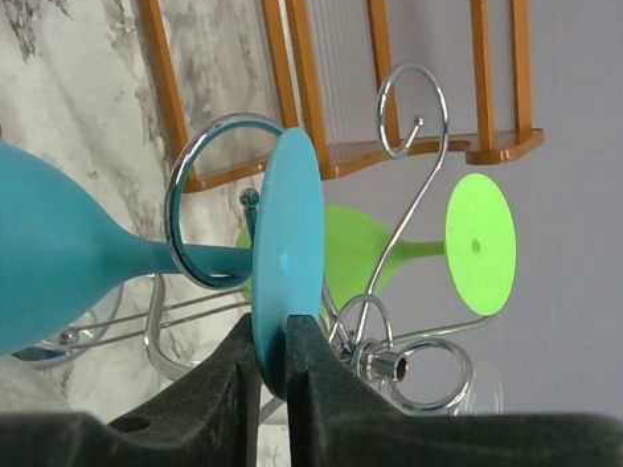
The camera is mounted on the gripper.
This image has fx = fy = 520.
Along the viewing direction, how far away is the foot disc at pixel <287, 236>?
Around 14.9 cm.

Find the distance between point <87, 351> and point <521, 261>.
Around 45.5 cm.

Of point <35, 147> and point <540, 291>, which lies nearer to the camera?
Point <35, 147>.

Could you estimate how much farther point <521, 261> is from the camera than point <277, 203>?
Around 43.4 cm.

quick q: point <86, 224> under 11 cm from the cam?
No.

